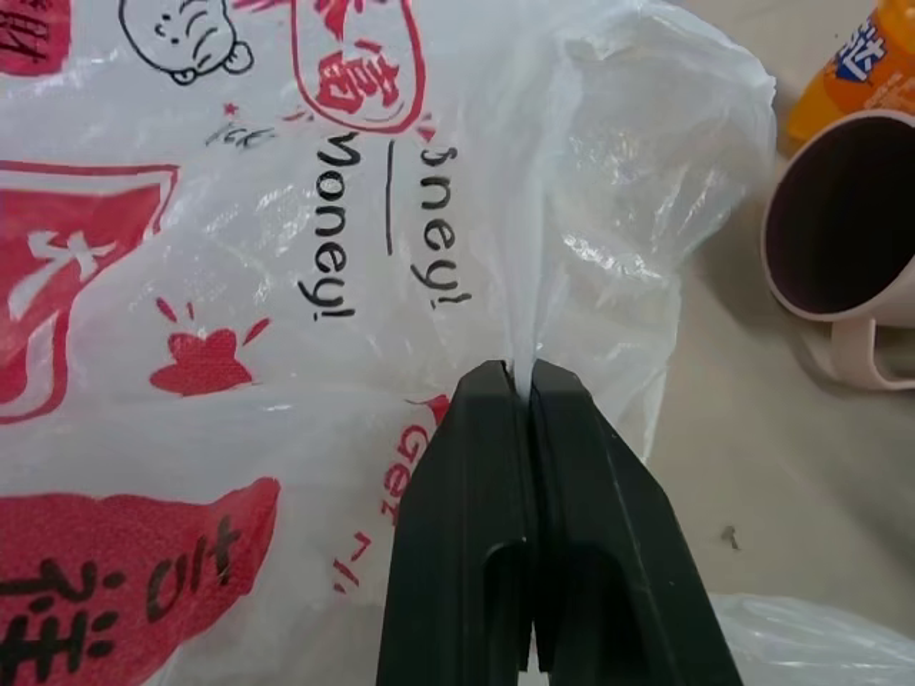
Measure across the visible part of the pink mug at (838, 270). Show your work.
Real span ≈ 9.7 cm
Edges: (838, 122), (838, 376)
Span in the image = 376 - 122 = 254 px
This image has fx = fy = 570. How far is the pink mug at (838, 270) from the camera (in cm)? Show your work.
Distance from the camera = focal length × real span / span in the image = 570 × 9.7 / 254 = 21.8 cm
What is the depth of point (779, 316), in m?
0.230
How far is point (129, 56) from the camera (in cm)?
14.7
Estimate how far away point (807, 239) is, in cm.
23.7
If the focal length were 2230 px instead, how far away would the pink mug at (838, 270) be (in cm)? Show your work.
Distance from the camera = focal length × real span / span in the image = 2230 × 9.7 / 254 = 85.2 cm
